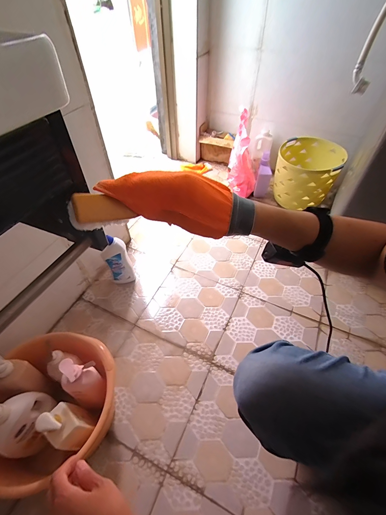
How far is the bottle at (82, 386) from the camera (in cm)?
64.9
